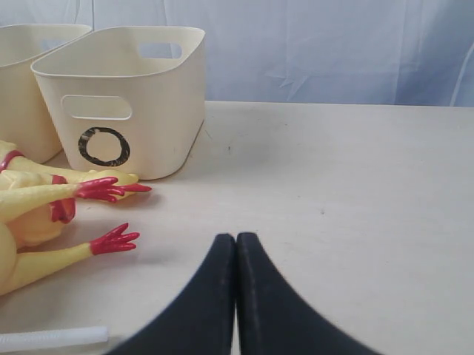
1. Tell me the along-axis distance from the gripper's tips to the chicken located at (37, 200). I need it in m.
0.190
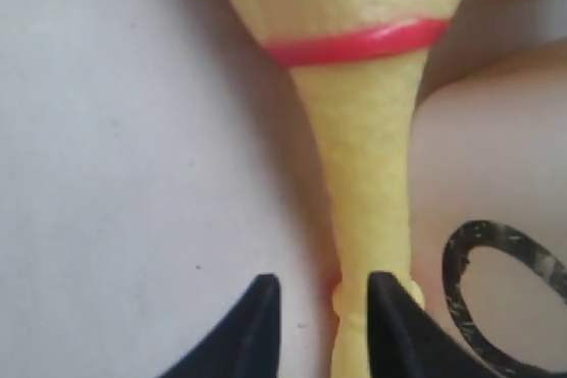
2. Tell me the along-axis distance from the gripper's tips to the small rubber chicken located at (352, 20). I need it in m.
0.023
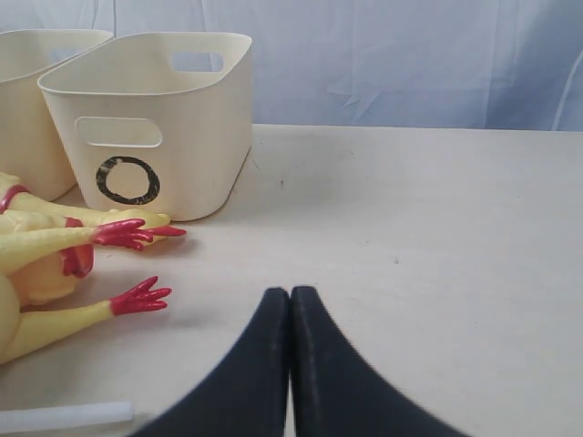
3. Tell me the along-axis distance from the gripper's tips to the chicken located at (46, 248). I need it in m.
0.191
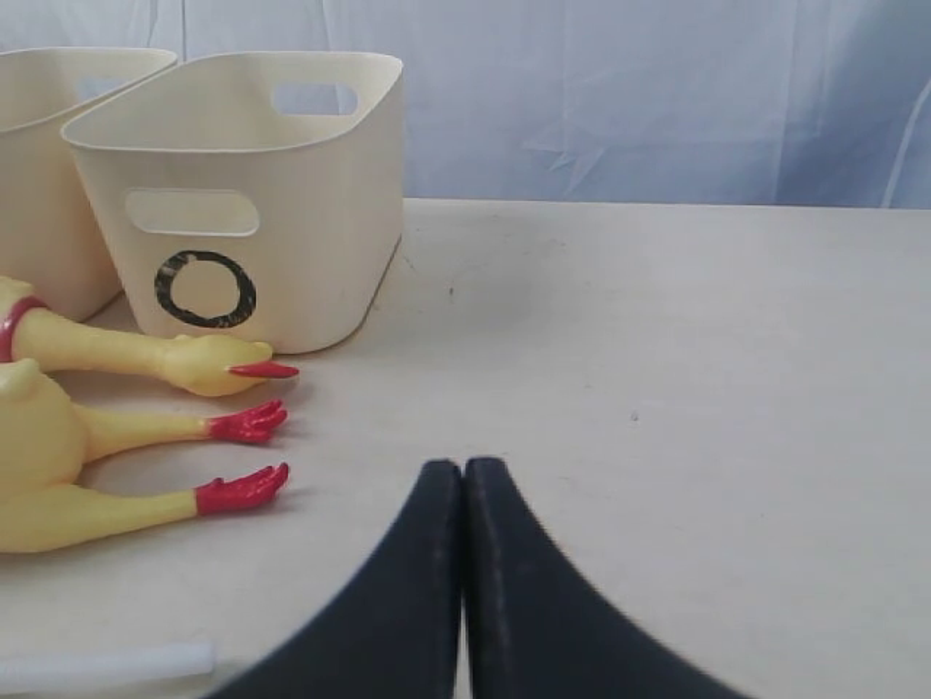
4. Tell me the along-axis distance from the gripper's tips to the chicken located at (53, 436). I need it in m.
0.208
